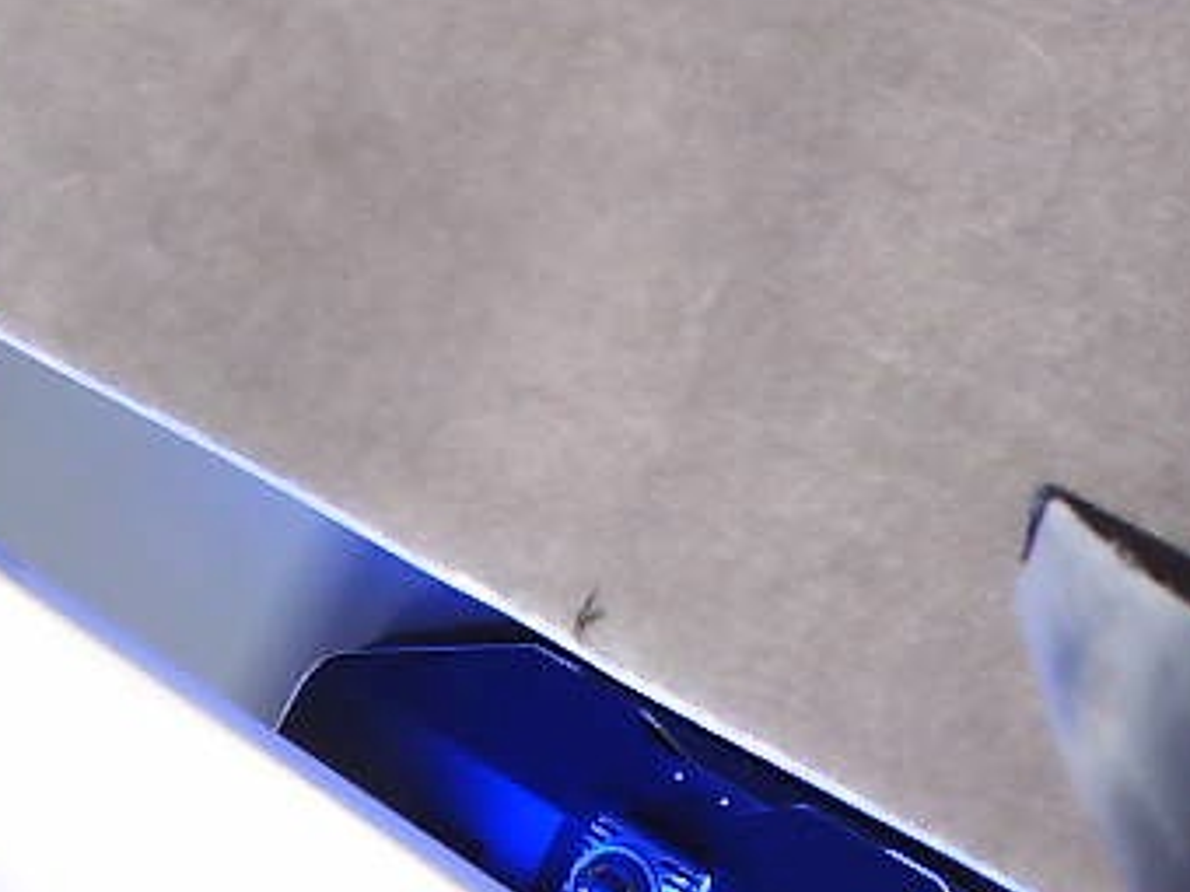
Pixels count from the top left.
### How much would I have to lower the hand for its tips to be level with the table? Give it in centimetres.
19.5

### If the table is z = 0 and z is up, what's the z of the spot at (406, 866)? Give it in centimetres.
0.0

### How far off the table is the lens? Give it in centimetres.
31.9

